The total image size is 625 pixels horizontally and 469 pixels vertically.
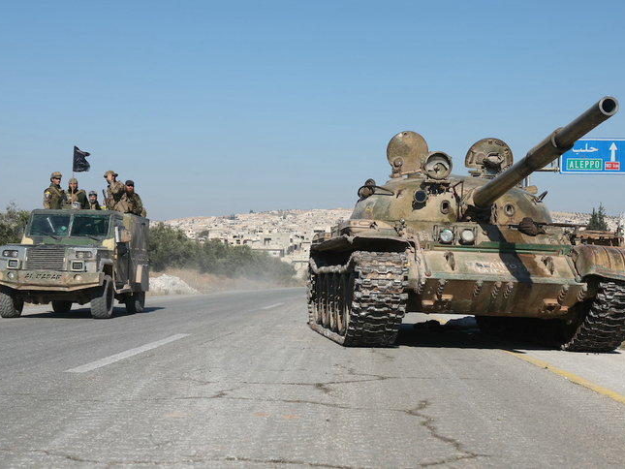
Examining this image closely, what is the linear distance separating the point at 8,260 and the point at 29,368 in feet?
27.1

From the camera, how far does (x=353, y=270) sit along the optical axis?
32.5 ft

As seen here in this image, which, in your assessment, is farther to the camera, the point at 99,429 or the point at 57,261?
the point at 57,261

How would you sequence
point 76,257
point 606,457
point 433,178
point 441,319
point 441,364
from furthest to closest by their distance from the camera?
point 441,319
point 76,257
point 433,178
point 441,364
point 606,457

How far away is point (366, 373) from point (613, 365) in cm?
332

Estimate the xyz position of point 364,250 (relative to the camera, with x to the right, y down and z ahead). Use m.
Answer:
(0.73, 0.22, 10.30)

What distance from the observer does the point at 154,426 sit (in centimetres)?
458

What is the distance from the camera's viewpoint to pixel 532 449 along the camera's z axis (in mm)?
4256

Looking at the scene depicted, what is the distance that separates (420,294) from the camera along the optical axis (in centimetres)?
972

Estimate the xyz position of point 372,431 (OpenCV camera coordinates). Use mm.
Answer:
(372, 1220, 4593)

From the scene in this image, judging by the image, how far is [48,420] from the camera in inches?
187

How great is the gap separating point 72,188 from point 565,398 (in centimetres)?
1450

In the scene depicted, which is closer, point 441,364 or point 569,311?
point 441,364

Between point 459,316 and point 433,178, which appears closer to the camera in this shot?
point 433,178

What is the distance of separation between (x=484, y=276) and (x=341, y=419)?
5.27m

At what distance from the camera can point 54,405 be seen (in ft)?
17.1

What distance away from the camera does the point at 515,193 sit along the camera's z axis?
12.1m

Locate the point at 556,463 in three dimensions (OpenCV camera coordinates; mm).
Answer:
(1302, 1222, 3943)

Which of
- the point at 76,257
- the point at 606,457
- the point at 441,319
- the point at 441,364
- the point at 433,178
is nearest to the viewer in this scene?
the point at 606,457

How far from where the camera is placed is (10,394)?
5.66 meters

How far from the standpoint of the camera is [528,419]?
512 centimetres

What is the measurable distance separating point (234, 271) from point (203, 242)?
16.1 feet

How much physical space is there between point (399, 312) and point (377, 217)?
287cm
